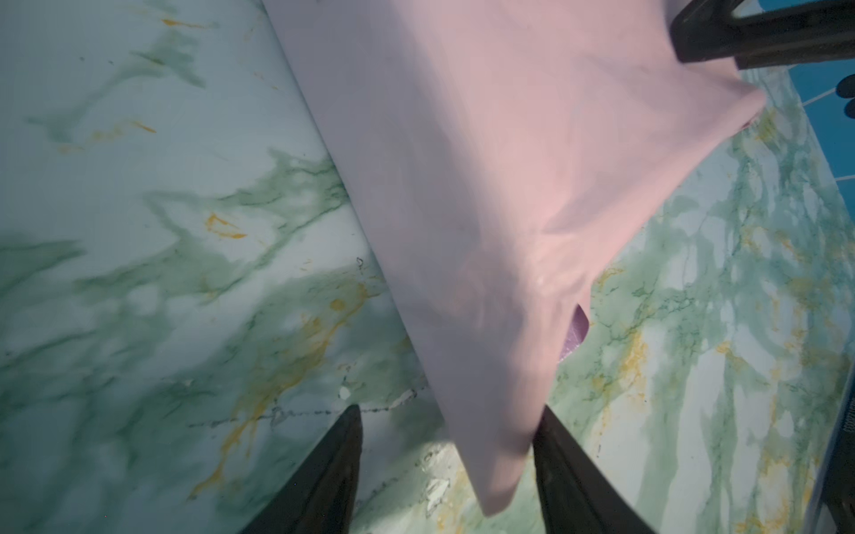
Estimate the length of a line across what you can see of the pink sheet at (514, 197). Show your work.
True size ≈ 14.1 cm
Endpoints: (377, 257), (760, 92)
Size in the image = √((760 − 377)² + (257 − 92)²) = 417 px
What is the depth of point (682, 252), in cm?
21.7
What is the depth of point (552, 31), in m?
0.070
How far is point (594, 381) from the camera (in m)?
0.160
